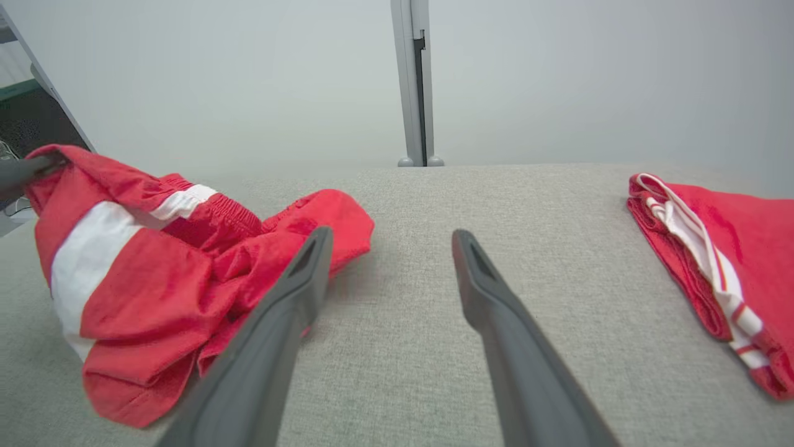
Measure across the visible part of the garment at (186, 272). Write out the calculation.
Actual span ≈ 15.4 cm
Edges: (162, 417), (201, 185)
Span in the image = sqrt((201 - 162)^2 + (417 - 185)^2) = 235 px
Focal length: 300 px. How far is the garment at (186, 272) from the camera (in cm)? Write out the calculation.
Distance from the camera = focal length * actual span / span in the image = 300 * 15.4 / 235 = 19.7 cm
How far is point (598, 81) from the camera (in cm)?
54.0
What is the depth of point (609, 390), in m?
0.162
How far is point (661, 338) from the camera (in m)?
0.181
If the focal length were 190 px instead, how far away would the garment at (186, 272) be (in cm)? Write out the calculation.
Distance from the camera = focal length * actual span / span in the image = 190 * 15.4 / 235 = 12.5 cm
